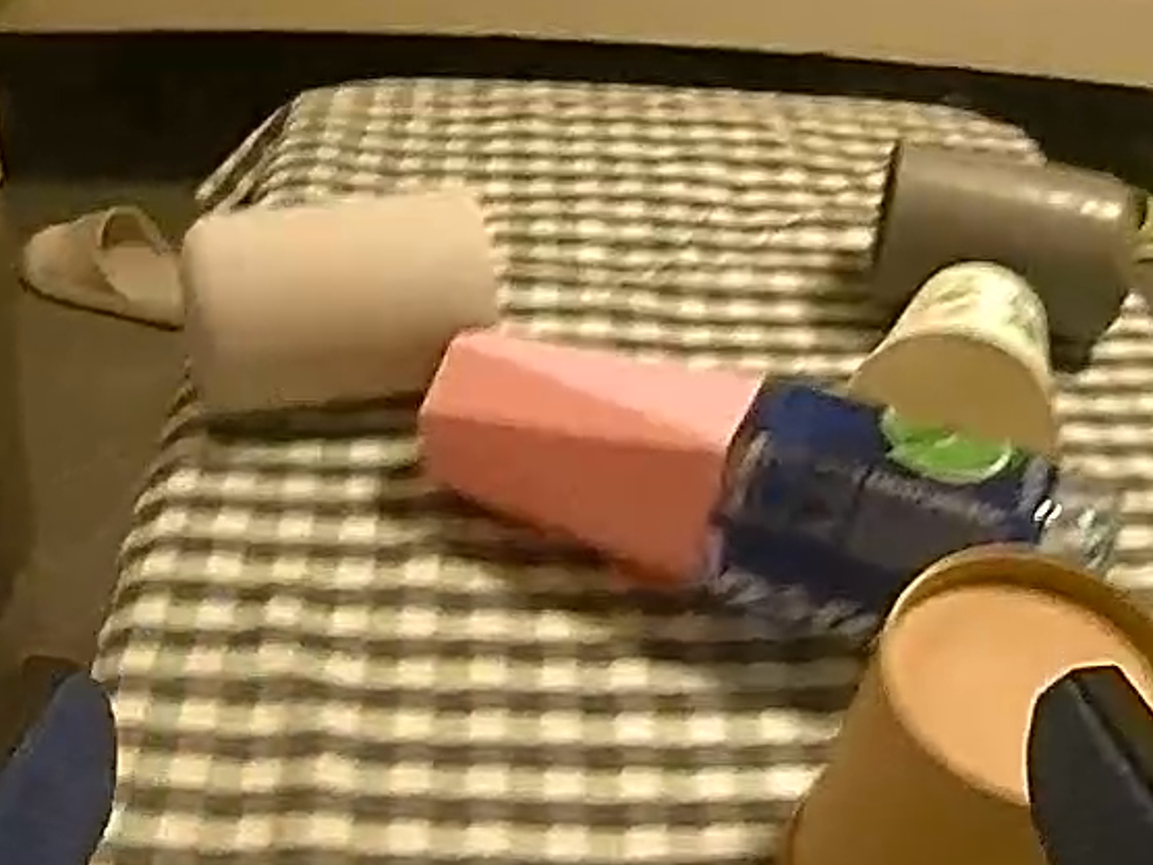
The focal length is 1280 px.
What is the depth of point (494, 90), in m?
0.661
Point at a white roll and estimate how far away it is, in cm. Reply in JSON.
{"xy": [310, 301], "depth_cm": 39.9}
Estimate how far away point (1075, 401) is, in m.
0.466
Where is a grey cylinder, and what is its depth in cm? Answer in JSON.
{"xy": [1058, 227], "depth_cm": 46.5}
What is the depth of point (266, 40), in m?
1.694
